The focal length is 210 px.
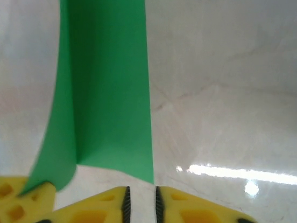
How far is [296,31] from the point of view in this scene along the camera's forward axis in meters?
0.105

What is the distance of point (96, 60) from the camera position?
0.194 m

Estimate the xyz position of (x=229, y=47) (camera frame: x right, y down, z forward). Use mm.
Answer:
(46, -37, 124)

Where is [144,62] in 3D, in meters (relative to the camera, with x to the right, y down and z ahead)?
(-0.003, -0.037, 0.162)

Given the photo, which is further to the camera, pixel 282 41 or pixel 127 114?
pixel 127 114

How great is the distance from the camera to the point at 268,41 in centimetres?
11.2

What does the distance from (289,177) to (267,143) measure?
22 mm

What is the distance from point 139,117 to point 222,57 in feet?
0.269

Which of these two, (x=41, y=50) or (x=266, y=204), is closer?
(x=266, y=204)

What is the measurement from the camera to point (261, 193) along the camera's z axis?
0.433 ft

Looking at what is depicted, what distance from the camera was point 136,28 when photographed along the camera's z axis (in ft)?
0.524

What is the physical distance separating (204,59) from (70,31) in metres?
0.141

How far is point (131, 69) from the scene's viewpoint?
171 mm

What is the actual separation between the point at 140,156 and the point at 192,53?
100 millimetres

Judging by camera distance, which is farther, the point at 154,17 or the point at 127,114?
the point at 127,114

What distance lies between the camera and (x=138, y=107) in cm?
17.7

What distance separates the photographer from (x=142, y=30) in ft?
0.514
